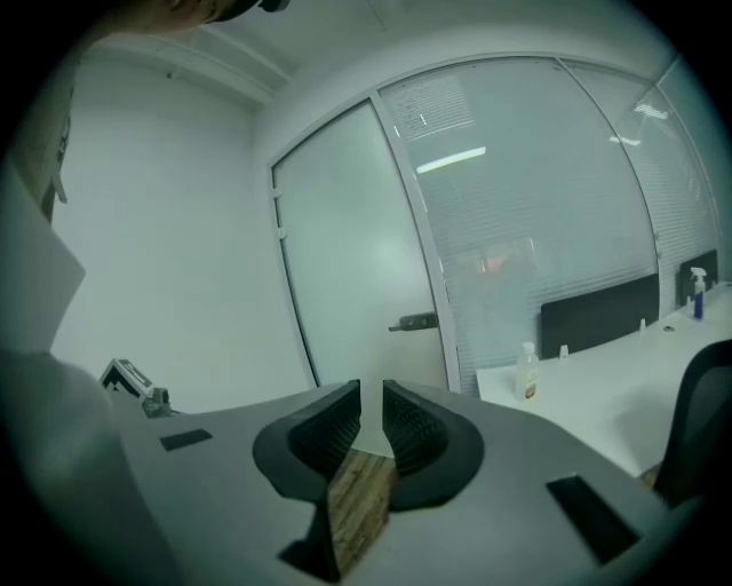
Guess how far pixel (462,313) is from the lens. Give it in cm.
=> 60.2cm
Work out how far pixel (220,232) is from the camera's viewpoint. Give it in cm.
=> 79.8cm
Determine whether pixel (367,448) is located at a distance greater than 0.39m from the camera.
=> yep
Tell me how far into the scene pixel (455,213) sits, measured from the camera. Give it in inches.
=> 22.3in
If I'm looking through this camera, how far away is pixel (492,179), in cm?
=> 48.7cm
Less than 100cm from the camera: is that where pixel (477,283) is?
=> yep
